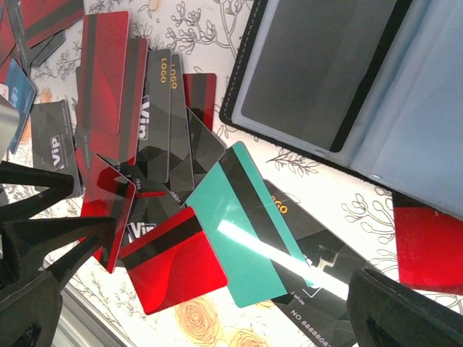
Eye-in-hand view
**Suppose a fan blew on the blue card at column 23, row 90 from the side that faces the centre of the picture. Which way would it get pushed, right or left?**
left

**Passing an item from the spot of the red card at column 170, row 260 to the spot of the blue card at column 23, row 90, which image direction does it move: right or left?**
left

